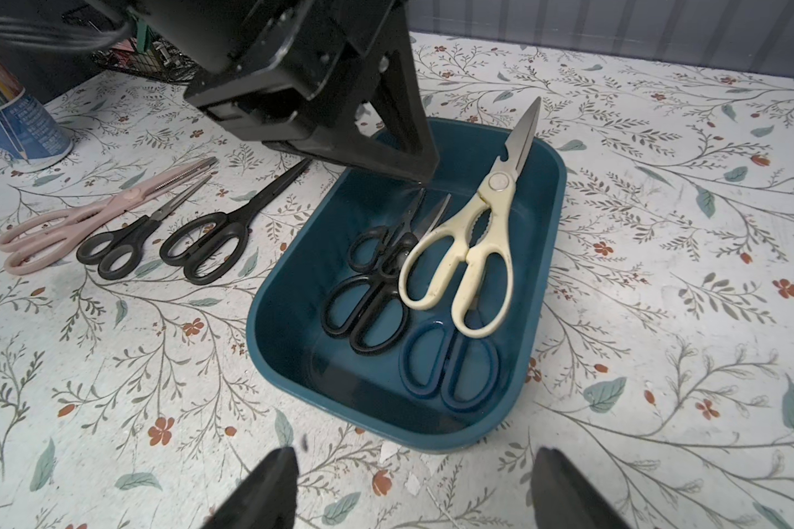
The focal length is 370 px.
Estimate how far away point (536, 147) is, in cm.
30.4
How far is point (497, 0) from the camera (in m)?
0.546
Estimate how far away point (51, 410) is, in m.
0.270
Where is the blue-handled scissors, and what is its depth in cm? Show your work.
Pixel: (448, 362)
Opposite edges: (427, 398), (468, 337)
Size in pixels = √((468 − 427)² + (398 − 337)²) = 73 px
True size ≈ 4.9 cm
Distance from the camera = focal length × true size ÷ size in pixels = 370 × 4.9 ÷ 73 = 24.8 cm
